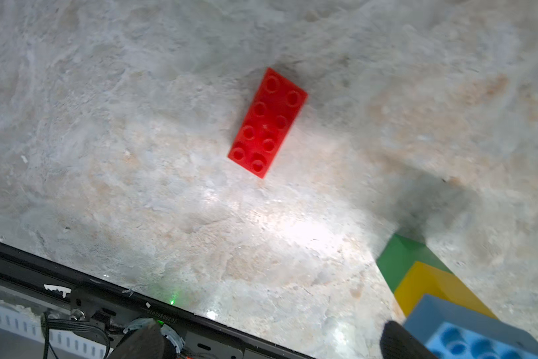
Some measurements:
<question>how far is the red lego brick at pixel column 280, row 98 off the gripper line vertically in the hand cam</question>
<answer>7.9 cm up</answer>
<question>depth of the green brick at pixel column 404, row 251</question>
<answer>17.5 cm</answer>
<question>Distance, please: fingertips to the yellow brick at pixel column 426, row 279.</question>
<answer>11.2 cm</answer>
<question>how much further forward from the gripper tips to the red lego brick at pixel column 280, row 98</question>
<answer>10.1 cm</answer>
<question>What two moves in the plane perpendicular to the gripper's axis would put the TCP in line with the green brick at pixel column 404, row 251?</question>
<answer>10.5 cm right; 2.2 cm down</answer>
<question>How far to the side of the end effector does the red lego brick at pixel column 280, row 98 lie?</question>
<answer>0.6 cm right</answer>
